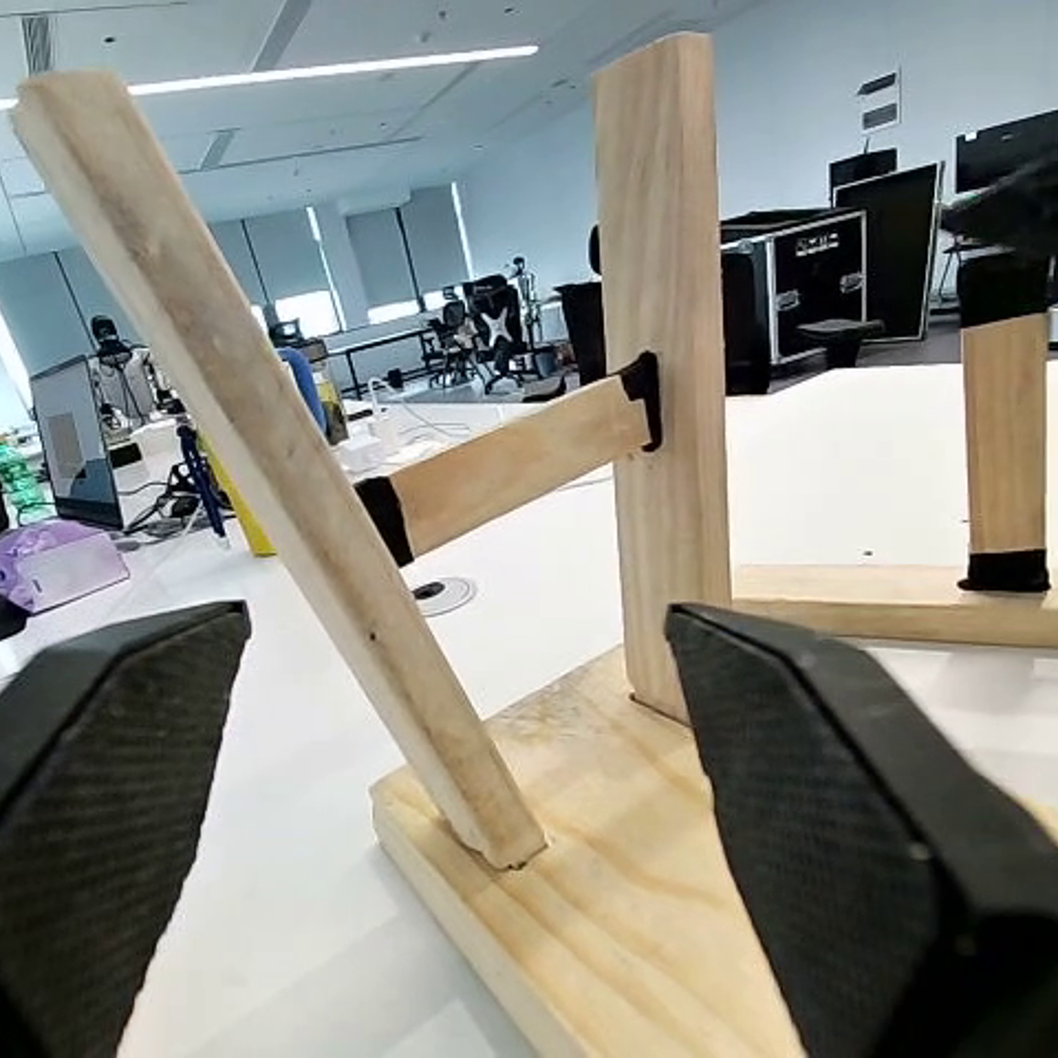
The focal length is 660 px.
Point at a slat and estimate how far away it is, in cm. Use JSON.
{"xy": [84, 133], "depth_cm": 12.2}
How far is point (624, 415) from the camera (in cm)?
21.4
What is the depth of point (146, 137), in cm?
12.8
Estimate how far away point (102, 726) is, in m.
0.063
